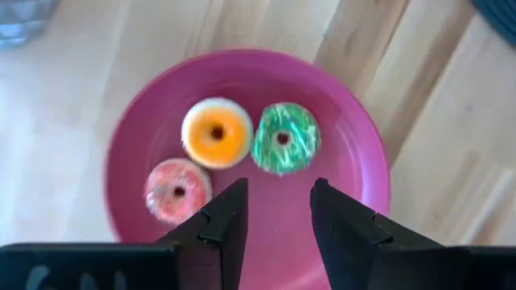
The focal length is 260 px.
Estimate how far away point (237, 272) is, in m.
0.081
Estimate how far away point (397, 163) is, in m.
0.202
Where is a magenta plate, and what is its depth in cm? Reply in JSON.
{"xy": [260, 77], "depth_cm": 17.9}
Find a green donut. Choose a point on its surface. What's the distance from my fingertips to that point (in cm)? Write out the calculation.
Where the fingertips would meet: at (284, 193), depth: about 11.0 cm
Green donut: at (287, 139), depth: about 18.3 cm
Forward = object depth - fingertip depth = 18.3 - 11.0 = 7.3 cm
Right of the fingertips: about 0.9 cm
Down from the fingertips: about -2.5 cm
Distance = sqrt(forward^2 + right^2 + down^2) = sqrt(7.3^2 + 0.9^2 + (-2.5)^2) = 7.8 cm
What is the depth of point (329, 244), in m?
0.085
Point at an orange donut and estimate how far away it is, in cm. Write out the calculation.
Position in the image: (218, 125)
Edge pixels: (181, 132), (251, 132)
Size in the image = 251 - 181 = 70 px
Actual size: about 4.9 cm
Distance from the camera = focal length * actual size / size in the image = 260 * 4.9 / 70 = 18.2 cm
